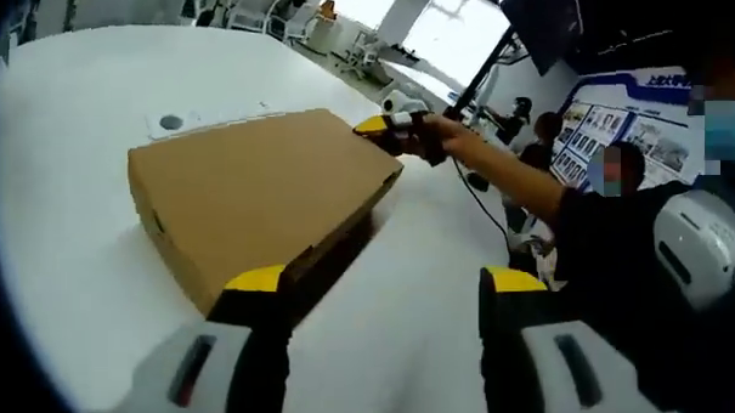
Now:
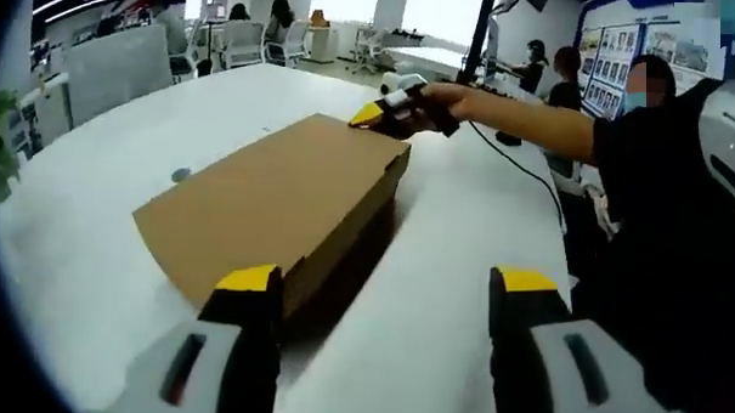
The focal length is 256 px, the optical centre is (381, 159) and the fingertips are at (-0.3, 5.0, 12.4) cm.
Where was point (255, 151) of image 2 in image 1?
[261, 128]
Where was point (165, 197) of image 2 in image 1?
[164, 146]
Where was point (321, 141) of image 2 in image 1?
[325, 138]
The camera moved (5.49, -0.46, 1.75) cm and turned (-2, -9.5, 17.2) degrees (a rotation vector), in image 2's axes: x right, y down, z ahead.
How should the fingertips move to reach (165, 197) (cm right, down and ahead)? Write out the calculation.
Match in image 1: (164, 146)
Lens distortion: too large to triangulate
Estimated depth ≈ 17.1 cm
Right of the camera ≈ -19.9 cm
Down from the camera ≈ 3.5 cm
Offset = (right, down, depth) - fingertips = (-19.9, 3.5, 17.1) - (-0.3, 5.0, 12.4) = (-19.6, -1.5, 4.7) cm
Would the fingertips close on that exact spot? no
